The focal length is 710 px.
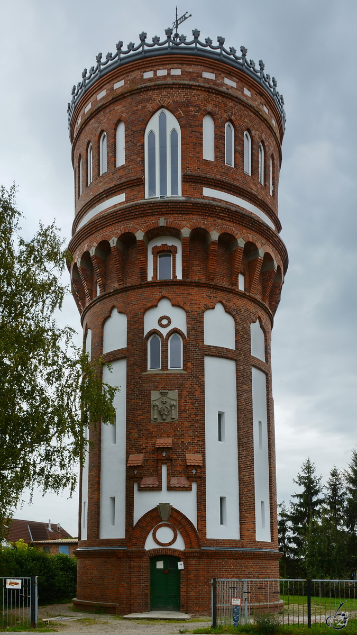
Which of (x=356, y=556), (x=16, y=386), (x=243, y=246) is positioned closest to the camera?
(x=16, y=386)

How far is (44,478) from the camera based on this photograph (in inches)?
780

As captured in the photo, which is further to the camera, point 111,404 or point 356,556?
point 356,556

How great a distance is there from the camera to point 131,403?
2442 centimetres

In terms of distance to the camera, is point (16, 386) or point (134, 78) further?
point (134, 78)

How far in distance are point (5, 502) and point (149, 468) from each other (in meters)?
6.00

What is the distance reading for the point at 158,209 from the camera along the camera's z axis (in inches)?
1002

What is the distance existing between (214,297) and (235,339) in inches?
68.0

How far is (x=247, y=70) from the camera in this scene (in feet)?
92.1

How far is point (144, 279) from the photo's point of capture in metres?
25.7

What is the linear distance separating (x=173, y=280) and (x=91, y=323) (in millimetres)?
4283

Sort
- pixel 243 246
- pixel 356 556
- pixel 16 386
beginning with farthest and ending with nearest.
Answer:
pixel 356 556 → pixel 243 246 → pixel 16 386

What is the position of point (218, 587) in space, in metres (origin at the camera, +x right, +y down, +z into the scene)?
(1.21, 8.13, 21.30)

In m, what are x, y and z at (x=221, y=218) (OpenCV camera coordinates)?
(1.56, -3.60, 25.81)

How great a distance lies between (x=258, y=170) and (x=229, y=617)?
16677 mm

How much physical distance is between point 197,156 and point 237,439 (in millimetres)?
10366

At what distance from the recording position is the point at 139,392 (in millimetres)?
24375

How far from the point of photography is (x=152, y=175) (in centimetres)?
2622

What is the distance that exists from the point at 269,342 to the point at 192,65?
1115 cm

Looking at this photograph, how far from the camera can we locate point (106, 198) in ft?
88.9

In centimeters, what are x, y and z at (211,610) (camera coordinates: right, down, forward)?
(102, 909, 2194)

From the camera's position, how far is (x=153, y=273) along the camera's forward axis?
83.9 feet
